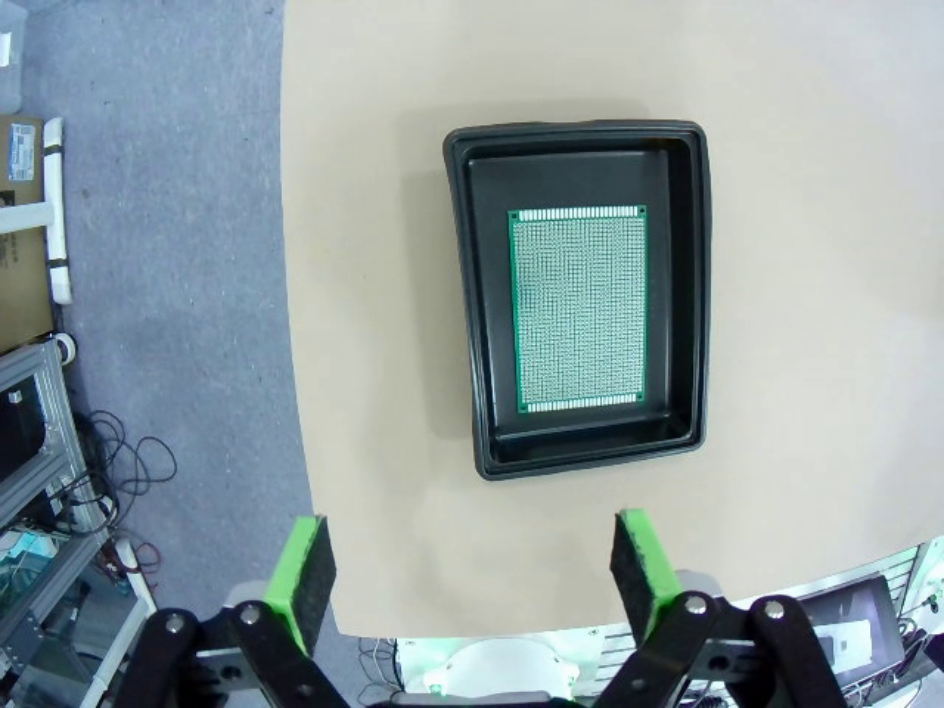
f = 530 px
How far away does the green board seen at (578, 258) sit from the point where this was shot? About 11.5in from the camera.
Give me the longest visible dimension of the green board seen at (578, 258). It's about 4.7in long.
